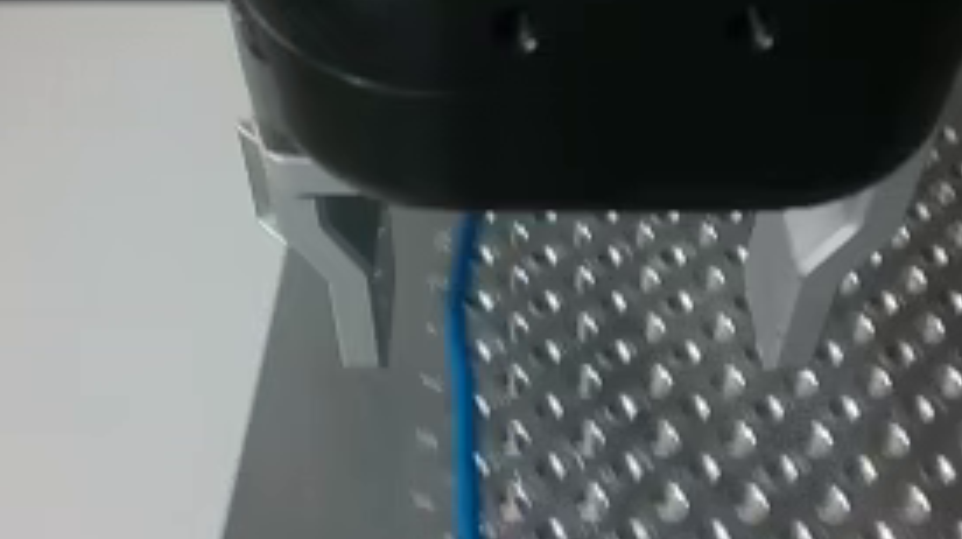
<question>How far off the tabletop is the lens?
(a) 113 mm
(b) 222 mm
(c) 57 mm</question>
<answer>(b) 222 mm</answer>
